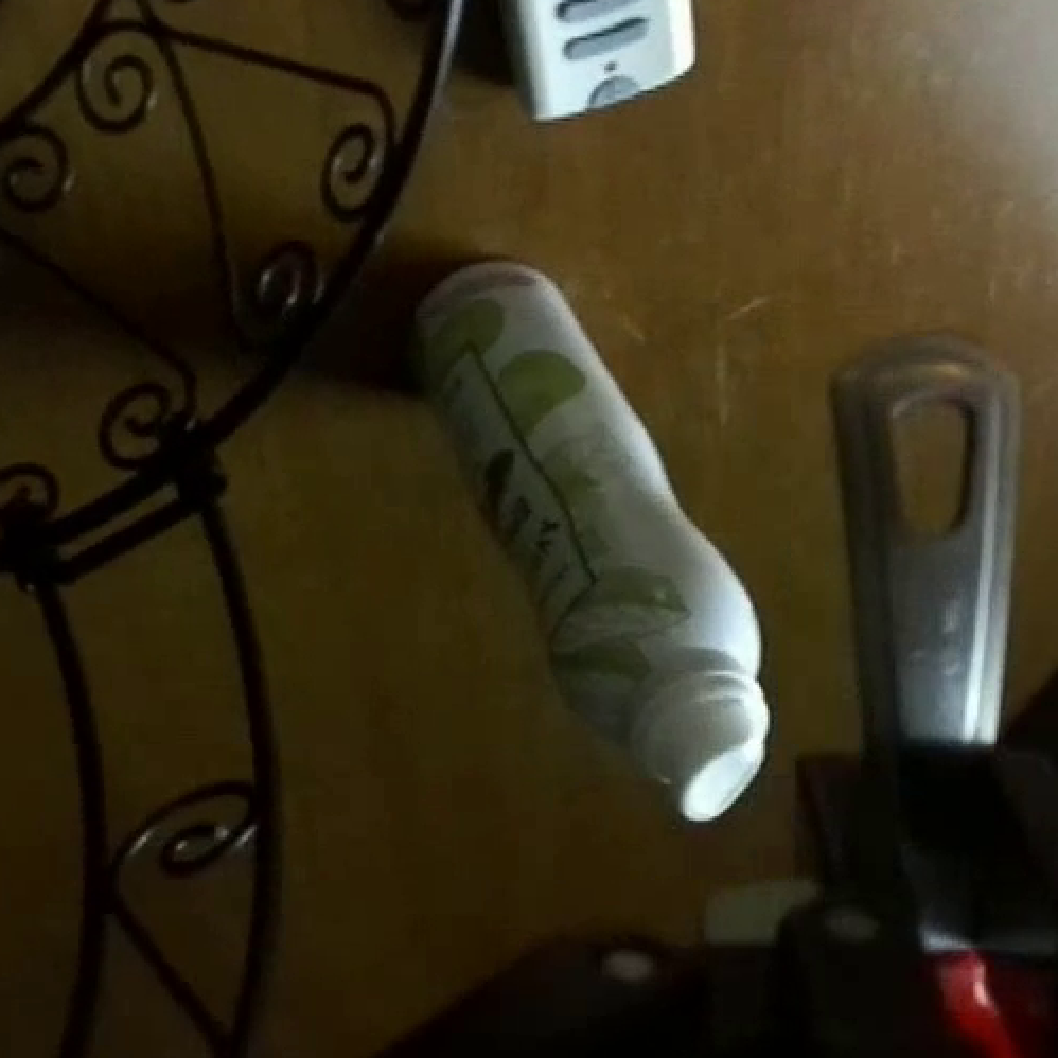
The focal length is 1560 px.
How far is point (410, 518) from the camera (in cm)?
53.8
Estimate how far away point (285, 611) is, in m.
0.547
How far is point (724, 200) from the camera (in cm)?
49.1
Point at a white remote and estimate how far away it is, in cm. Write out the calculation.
Pixel: (596, 1)
Opposite edges: (507, 26), (693, 8)
Size in the image = √((693 − 507)² + (26 − 8)²) = 187 px
Actual size ≈ 5.1 cm
Distance = focal length × actual size ÷ size in the image = 1560 × 5.1 ÷ 187 = 42.5 cm
